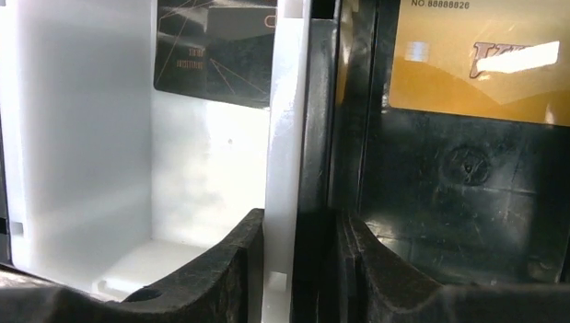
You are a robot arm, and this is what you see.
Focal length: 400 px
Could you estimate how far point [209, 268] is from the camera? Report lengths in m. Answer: 0.090 m
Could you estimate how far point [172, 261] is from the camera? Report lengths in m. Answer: 0.220 m
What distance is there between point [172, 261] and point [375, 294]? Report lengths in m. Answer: 0.171 m
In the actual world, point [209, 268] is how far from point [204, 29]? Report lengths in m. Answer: 0.158 m
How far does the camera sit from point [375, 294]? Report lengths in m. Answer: 0.070 m
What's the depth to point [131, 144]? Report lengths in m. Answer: 0.220 m
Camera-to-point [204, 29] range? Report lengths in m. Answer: 0.216 m
